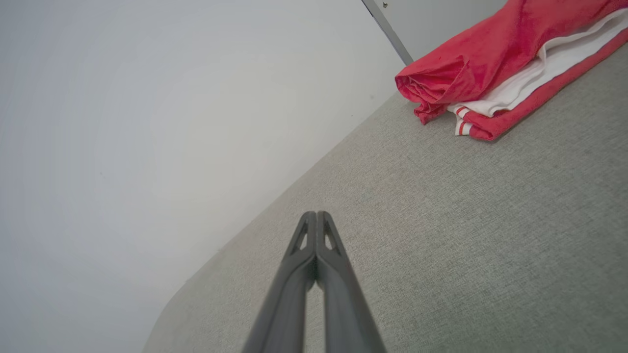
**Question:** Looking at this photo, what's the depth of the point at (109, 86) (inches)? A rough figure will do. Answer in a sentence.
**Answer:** The camera is separated from the point at (109, 86) by 19 inches.

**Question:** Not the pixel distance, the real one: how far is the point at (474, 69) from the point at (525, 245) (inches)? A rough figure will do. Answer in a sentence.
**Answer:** The Euclidean distance from the point at (474, 69) to the point at (525, 245) measures 6 inches.

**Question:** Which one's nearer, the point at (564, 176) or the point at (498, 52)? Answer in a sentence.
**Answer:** In the comparison between the point at (564, 176) and the point at (498, 52), the closer to the camera is the point at (564, 176).

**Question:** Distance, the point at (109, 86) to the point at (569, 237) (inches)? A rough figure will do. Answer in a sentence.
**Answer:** Taking depth into account, the point at (109, 86) and the point at (569, 237) are 28 inches apart.

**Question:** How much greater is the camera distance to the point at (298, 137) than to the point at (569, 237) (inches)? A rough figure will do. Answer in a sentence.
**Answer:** The offset in depth of the point at (298, 137) relative to the point at (569, 237) is 19 inches.

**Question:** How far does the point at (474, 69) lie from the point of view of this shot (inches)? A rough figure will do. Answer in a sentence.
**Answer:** The camera's distance to the point at (474, 69) comes out to 8 inches.

